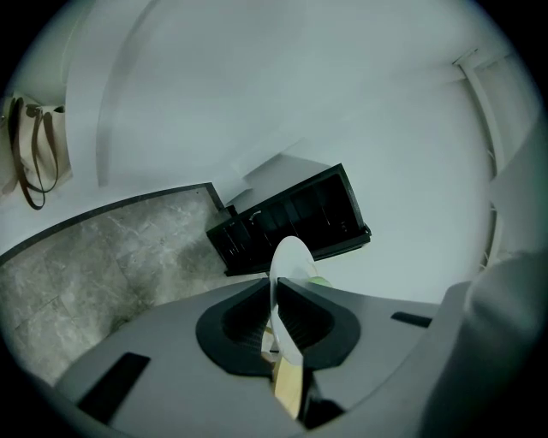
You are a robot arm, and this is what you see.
<question>More than 50 inches between the camera and the point at (175, 243)? Reply YES or NO.</question>
<answer>NO</answer>
<question>More than 20 inches between the camera and the point at (209, 226)? Reply YES or NO.</question>
<answer>YES</answer>
<question>More than 68 inches between the camera and the point at (364, 287)? Reply YES or NO.</question>
<answer>NO</answer>
<question>More than 20 inches between the camera and the point at (208, 250)? Reply YES or NO.</question>
<answer>YES</answer>
